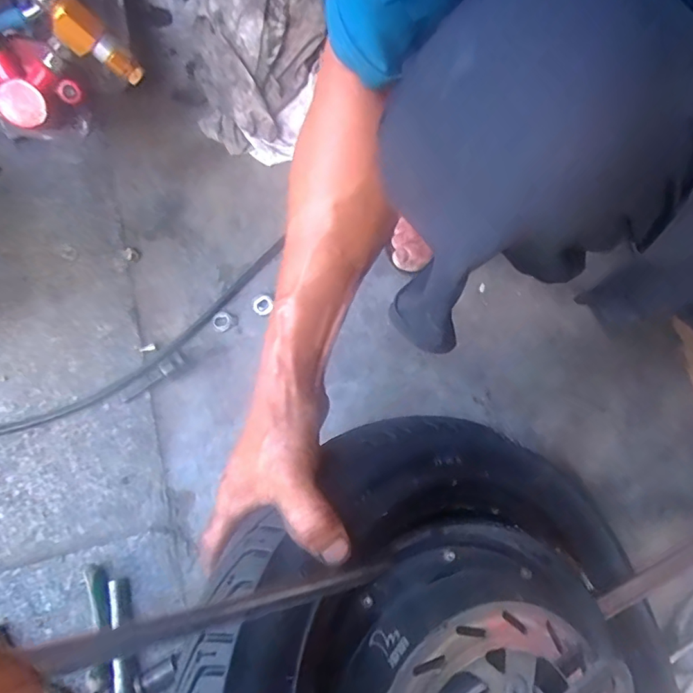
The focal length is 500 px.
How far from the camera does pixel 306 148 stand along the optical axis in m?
0.328

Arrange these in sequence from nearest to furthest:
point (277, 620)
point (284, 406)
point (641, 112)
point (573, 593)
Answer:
point (641, 112) → point (277, 620) → point (284, 406) → point (573, 593)

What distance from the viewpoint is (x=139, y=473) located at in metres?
0.517

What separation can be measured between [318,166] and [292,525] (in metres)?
0.217

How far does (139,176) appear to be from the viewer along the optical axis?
59.6 cm

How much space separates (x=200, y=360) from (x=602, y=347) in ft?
1.382

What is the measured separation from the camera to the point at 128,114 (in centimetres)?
56.3

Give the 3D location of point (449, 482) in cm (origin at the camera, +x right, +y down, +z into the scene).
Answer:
(7.5, 9.9, 36.0)

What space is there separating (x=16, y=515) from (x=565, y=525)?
515mm

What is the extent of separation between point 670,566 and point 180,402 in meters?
0.485

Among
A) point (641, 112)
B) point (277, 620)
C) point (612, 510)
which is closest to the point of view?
point (641, 112)

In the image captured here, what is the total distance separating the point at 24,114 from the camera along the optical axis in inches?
14.32

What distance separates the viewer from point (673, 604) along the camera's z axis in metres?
0.454

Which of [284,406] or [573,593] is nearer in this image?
[284,406]

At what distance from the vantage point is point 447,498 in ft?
1.160

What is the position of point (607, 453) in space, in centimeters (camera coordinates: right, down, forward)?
(26.2, 10.8, 49.3)

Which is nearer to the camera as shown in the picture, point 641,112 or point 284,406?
point 641,112

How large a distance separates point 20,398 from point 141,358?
0.129m

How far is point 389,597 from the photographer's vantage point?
321 mm

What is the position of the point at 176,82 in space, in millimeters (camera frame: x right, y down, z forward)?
(-205, -319, 627)

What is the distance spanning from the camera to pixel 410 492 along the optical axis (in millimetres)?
338

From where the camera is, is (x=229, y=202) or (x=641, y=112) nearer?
(x=641, y=112)

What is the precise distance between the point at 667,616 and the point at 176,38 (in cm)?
82.9
